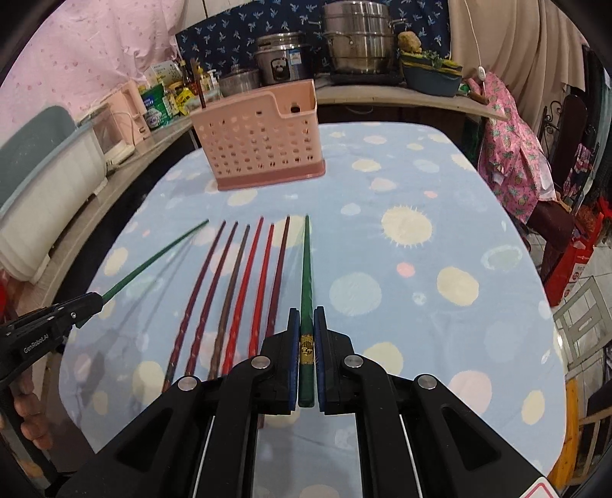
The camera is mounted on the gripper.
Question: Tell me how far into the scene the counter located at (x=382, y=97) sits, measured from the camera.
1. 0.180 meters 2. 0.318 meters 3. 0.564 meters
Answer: 3

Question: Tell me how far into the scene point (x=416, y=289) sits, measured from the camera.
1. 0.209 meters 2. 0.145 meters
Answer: 1

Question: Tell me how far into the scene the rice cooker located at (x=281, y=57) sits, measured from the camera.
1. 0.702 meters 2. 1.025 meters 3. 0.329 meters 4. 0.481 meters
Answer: 1

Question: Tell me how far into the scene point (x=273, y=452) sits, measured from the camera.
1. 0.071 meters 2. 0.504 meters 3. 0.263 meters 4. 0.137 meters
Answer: 4

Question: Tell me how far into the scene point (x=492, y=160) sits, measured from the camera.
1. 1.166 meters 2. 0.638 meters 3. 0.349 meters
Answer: 2

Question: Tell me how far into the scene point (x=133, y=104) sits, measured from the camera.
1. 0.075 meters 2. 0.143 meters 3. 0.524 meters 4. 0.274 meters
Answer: 3

